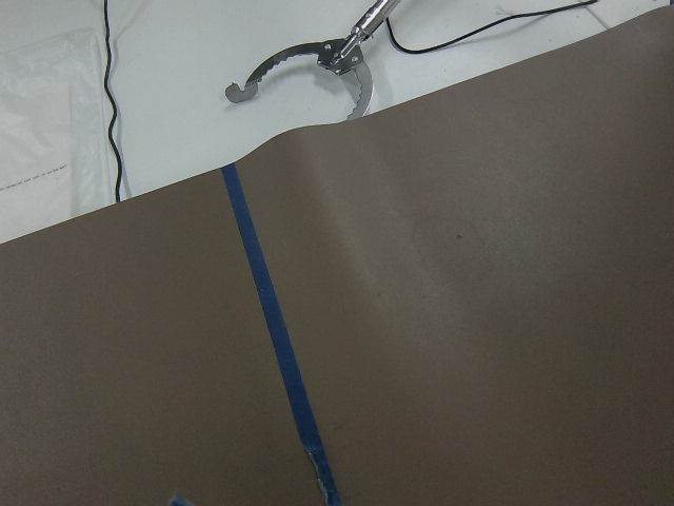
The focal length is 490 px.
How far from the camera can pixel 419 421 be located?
0.250 meters

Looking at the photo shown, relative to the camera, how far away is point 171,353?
0.934 feet

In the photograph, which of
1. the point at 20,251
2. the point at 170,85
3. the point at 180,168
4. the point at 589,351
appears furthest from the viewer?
the point at 170,85

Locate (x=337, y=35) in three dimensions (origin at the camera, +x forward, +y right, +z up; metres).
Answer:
(0.556, 0.000, 0.250)

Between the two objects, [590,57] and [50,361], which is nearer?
[50,361]

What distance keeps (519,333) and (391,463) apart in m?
0.097

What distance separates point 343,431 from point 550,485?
10.1 cm

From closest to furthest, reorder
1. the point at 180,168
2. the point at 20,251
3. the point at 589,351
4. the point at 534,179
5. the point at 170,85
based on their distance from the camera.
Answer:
1. the point at 589,351
2. the point at 534,179
3. the point at 20,251
4. the point at 180,168
5. the point at 170,85

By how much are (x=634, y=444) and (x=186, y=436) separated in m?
0.224

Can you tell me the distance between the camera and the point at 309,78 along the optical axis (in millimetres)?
528

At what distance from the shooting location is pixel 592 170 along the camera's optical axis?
308 mm

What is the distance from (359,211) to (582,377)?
157 mm

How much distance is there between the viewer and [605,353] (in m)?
0.254

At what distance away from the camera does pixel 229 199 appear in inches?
13.04

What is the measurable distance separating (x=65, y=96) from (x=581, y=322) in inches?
22.64

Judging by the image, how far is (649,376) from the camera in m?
0.247

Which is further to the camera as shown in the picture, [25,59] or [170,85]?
[25,59]

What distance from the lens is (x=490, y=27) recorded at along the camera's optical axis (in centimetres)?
53.3

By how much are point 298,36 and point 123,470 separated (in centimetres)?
48.2

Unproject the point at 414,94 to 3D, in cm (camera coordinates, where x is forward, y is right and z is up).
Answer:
(50.1, 7.9, 16.5)

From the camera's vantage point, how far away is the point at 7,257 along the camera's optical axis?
13.02 inches

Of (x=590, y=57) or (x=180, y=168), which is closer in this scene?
(x=590, y=57)

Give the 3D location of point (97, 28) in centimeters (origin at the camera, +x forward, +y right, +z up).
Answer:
(61.3, -30.1, 28.5)
